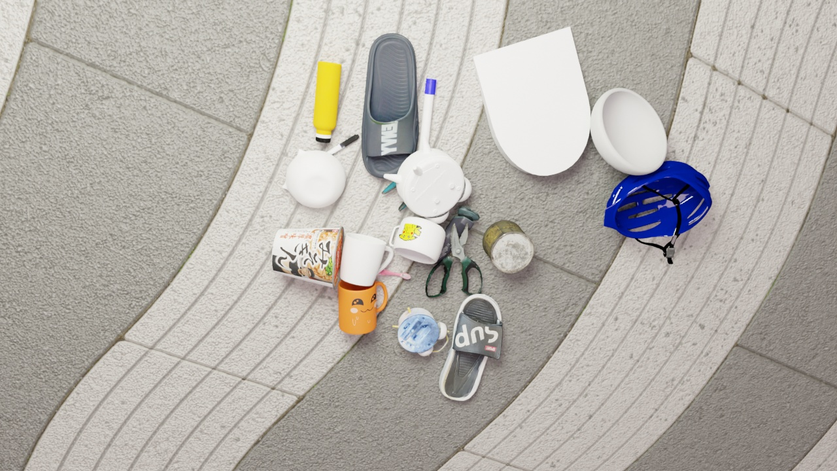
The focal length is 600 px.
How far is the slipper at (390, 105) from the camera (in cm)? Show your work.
Opposite edges: (390, 33), (390, 173)
Real size parallel to the image plane ~ 25.9 cm
Size in pixels = 173 - 33 = 140 px
Distance = focal length * real size / size in pixels = 600 * 25.9 / 140 = 111.0 cm
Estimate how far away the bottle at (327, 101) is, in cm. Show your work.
Opposite edges: (330, 62), (323, 143)
Real size parallel to the image plane ~ 14.9 cm
Size in pixels = sqrt((330 - 323)**2 + (143 - 62)**2) = 81 px
Distance = focal length * real size / size in pixels = 600 * 14.9 / 81 = 110.4 cm
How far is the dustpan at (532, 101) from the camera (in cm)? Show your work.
Opposite edges: (519, 41), (554, 175)
Real size parallel to the image plane ~ 26.9 cm
Size in pixels = sqrt((554 - 519)**2 + (175 - 41)**2) = 138 px
Distance = focal length * real size / size in pixels = 600 * 26.9 / 138 = 117.0 cm
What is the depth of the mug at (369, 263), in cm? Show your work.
Opposite edges: (341, 256), (393, 256)
Real size parallel to the image plane ~ 10.5 cm
Size in pixels = 393 - 341 = 52 px
Distance = focal length * real size / size in pixels = 600 * 10.5 / 52 = 121.2 cm
